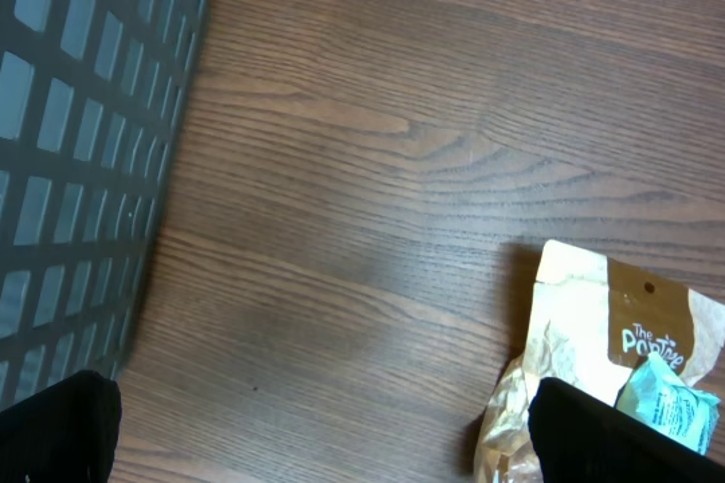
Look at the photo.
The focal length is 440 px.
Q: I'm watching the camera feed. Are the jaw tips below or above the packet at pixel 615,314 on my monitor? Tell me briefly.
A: The jaw tips appear below the packet at pixel 615,314 in the shot.
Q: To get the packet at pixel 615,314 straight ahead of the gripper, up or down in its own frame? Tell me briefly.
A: Move down.
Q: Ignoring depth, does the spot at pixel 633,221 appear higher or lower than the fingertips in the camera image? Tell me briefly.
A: The spot at pixel 633,221 is higher in the camera image.
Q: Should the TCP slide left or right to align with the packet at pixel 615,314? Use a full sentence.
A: The lateral correction needed for the packet at pixel 615,314 is to the right.
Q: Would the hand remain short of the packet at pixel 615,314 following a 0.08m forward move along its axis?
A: Yes.
